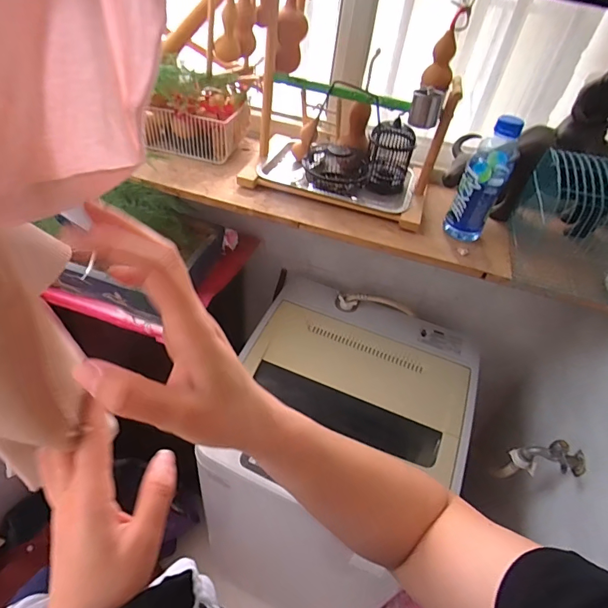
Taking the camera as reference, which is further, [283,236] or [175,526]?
[175,526]

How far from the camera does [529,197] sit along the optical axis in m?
0.715

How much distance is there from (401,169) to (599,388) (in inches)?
20.67

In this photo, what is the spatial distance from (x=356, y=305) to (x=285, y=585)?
837 mm

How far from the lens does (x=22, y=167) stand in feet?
0.901

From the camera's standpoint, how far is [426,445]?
837mm

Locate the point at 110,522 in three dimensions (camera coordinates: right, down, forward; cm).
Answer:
(-12.1, 13.7, 25.6)

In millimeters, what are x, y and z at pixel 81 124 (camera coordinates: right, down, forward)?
(-149, -120, 274)

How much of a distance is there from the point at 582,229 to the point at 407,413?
1.691 ft

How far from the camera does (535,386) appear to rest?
1.037m

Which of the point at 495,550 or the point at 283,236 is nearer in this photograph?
the point at 495,550

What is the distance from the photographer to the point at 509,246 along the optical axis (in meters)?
0.723

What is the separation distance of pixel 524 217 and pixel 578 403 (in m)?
0.340

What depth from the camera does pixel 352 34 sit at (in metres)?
0.752

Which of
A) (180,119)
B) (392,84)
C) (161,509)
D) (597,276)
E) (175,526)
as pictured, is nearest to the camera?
(161,509)

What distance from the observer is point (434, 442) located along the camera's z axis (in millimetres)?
826

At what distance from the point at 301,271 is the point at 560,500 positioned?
73.1 cm

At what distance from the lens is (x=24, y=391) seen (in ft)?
0.772

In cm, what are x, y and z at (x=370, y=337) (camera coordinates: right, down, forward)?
(15.0, 7.7, 92.9)

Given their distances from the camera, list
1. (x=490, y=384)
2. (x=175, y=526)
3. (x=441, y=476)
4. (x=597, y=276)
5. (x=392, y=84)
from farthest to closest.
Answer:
(x=175, y=526)
(x=490, y=384)
(x=392, y=84)
(x=441, y=476)
(x=597, y=276)

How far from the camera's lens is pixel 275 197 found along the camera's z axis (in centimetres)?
77.0

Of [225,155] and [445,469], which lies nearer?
[445,469]

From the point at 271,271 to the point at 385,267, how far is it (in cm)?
29.6
